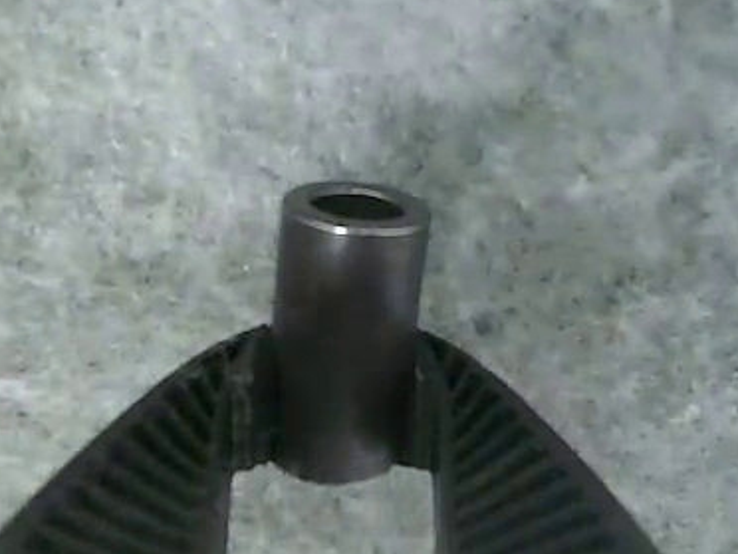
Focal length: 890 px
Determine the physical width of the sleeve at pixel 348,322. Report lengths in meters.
0.020
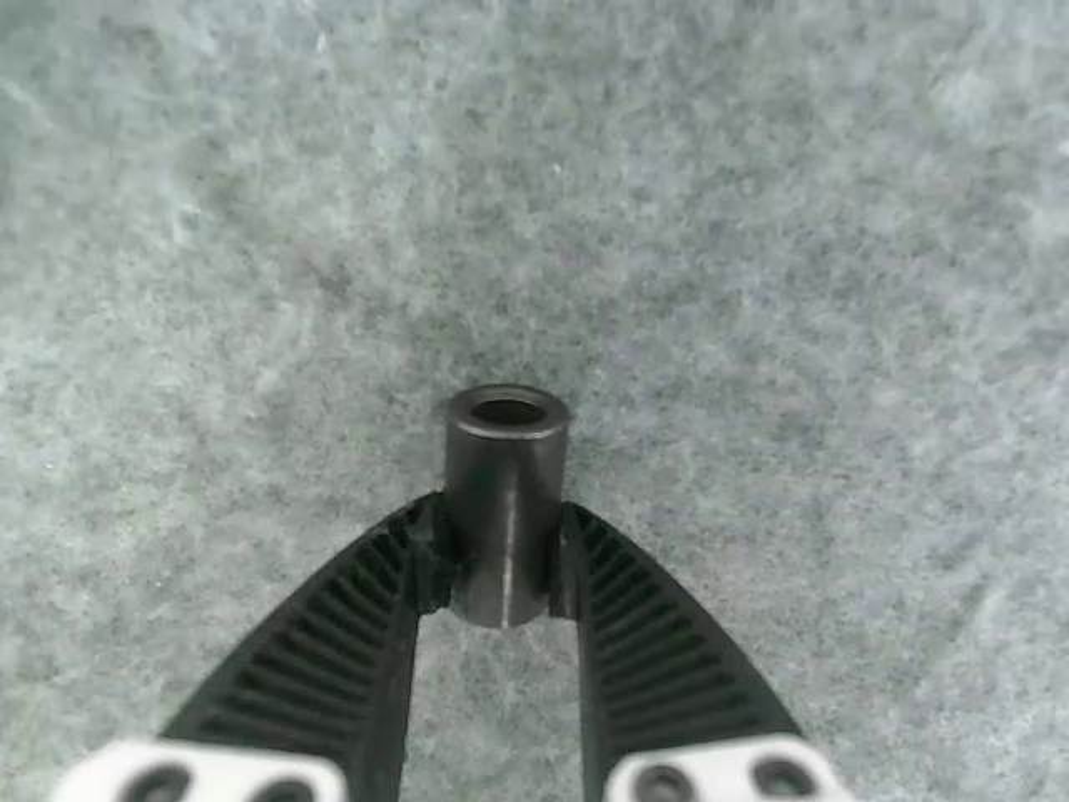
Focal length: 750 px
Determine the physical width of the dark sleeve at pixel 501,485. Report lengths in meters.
0.018
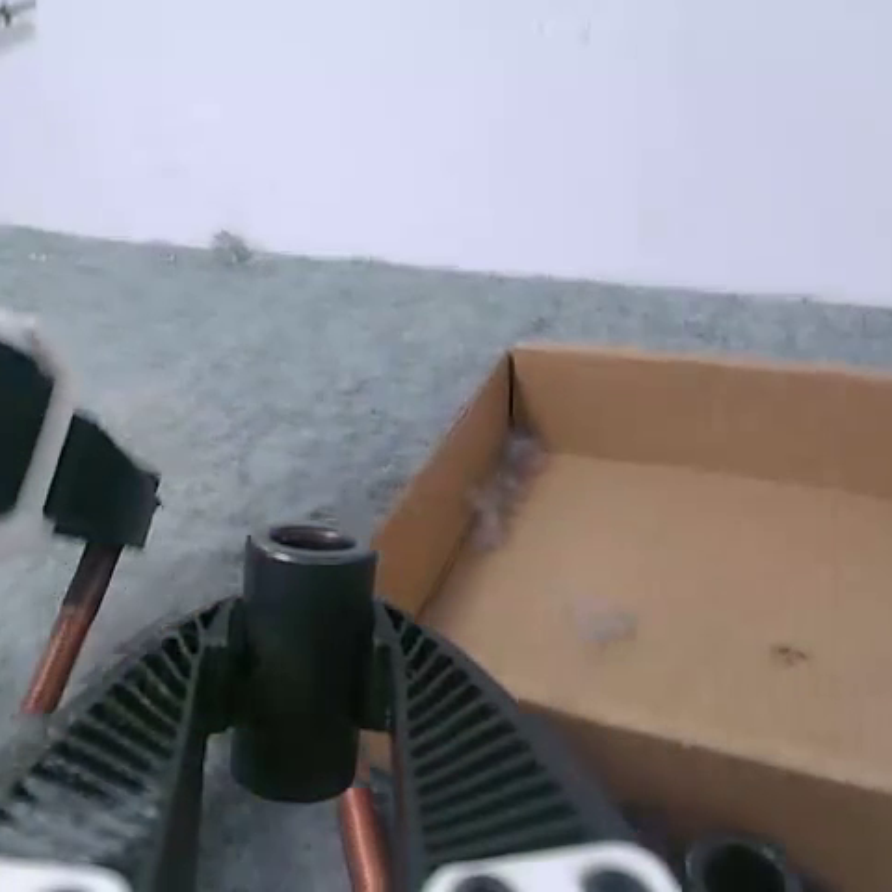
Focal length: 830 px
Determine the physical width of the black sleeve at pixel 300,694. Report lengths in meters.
0.017
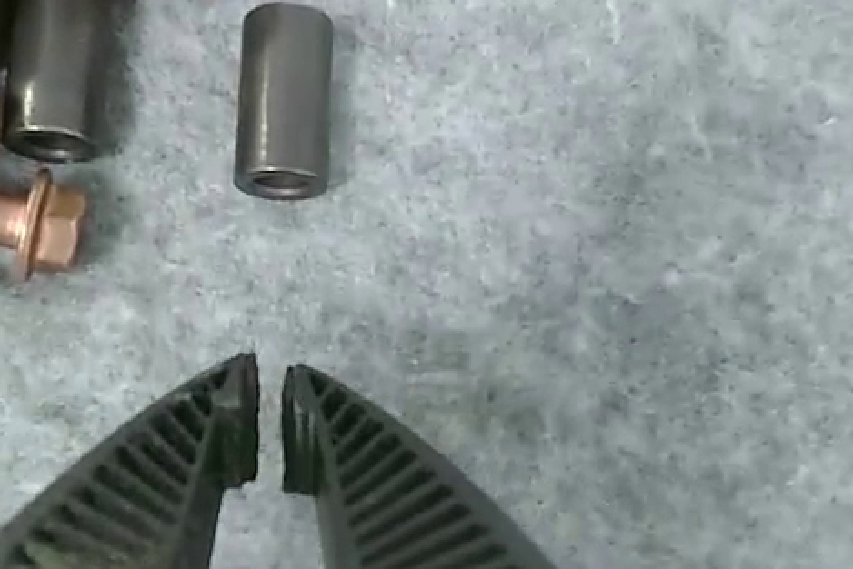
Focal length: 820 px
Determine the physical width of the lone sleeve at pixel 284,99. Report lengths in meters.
0.018
